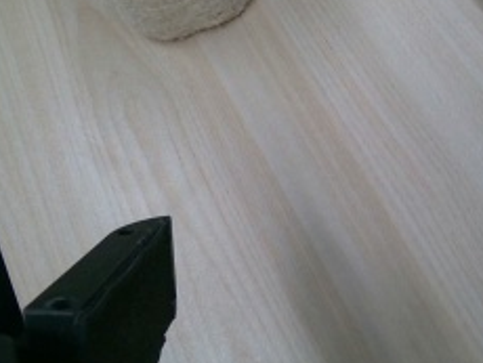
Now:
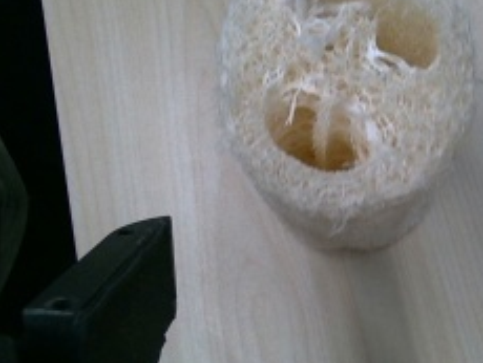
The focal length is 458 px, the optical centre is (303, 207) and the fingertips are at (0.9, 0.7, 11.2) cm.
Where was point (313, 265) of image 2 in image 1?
[174, 59]
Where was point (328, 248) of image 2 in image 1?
[181, 37]
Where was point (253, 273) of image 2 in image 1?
[120, 82]
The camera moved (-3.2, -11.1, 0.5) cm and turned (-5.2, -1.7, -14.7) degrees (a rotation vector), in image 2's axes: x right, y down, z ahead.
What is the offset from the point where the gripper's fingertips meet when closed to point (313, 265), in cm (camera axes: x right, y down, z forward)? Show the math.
Match in image 1: (174, 59)
Lens distortion: small
Without the rotation = (174, 59) rotated by (5.2, 1.7, 14.7) degrees = (232, -14)
Parallax in y = -14 − 265 = -279 px
Pixels from centre = -14 − 207 = -221 px
Depth = (focal length × move down − pixels from centre × move ahead) / parallax = (458 × (-11.1) − (-221) × 0.5) / (-279) = (-5083.8 − (-110.5)) / (-279) = -4973.3 / (-279) = 17.8 cm
Right of the camera = (x − centre x) × depth / focal length = (313 − 303) × 17.8 / 458 = 0.4 cm
Down from the camera = (y − centre y) × depth / focal length = (265 − 207) × 17.8 / 458 = 2.3 cm
Offset = (right, down, depth) − fingertips = (0.4, 2.3, 17.8) − (0.9, 0.7, 11.2) = (-0.5, 1.6, 6.6) cm
Would the fingertips close on that exact spot? no
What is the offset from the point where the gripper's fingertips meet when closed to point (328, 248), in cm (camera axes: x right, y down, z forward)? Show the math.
Match in image 1: (181, 37)
Lens distortion: small
Without the rotation = (181, 37) rotated by (5.2, 1.7, 14.7) degrees = (245, -35)
Parallax in y = -35 − 248 = -283 px
Pixels from centre = -35 − 207 = -242 px
Depth = (focal length × move down − pixels from centre × move ahead) / parallax = (458 × (-11.1) − (-242) × 0.5) / (-283) = (-5083.8 − (-121)) / (-283) = -4962.8 / (-283) = 17.5 cm
Right of the camera = (x − centre x) × depth / focal length = (328 − 303) × 17.5 / 458 = 1.0 cm
Down from the camera = (y − centre y) × depth / focal length = (248 − 207) × 17.5 / 458 = 1.6 cm
Offset = (right, down, depth) − fingertips = (1.0, 1.6, 17.5) − (0.9, 0.7, 11.2) = (0.1, 0.9, 6.3) cm
Would the fingertips close on that exact spot? no
